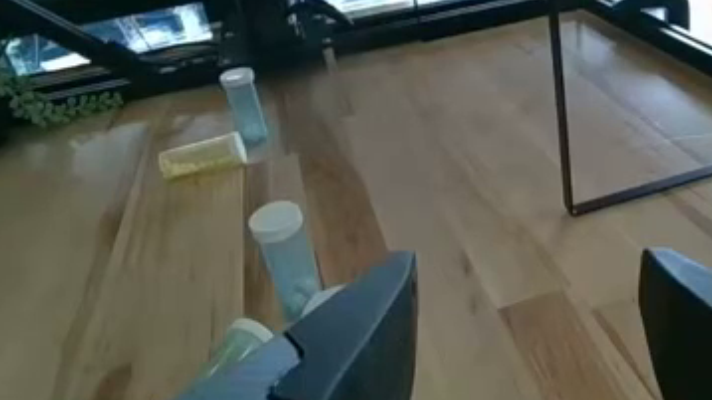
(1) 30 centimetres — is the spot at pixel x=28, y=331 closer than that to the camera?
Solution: no
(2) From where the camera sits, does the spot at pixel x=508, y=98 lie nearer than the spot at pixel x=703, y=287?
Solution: no
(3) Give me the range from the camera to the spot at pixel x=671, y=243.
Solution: Along the camera's viewing axis, the spot at pixel x=671, y=243 is 35.1 centimetres out.
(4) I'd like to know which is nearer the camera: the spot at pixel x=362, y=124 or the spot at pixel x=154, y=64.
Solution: Out of the spot at pixel x=362, y=124 and the spot at pixel x=154, y=64, closest to the camera is the spot at pixel x=362, y=124.
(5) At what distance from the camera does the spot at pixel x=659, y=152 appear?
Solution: The spot at pixel x=659, y=152 is at a depth of 43.3 centimetres.
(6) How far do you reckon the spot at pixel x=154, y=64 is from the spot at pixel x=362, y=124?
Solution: In the real scene, the spot at pixel x=154, y=64 and the spot at pixel x=362, y=124 are separated by 28.1 centimetres, point to point.
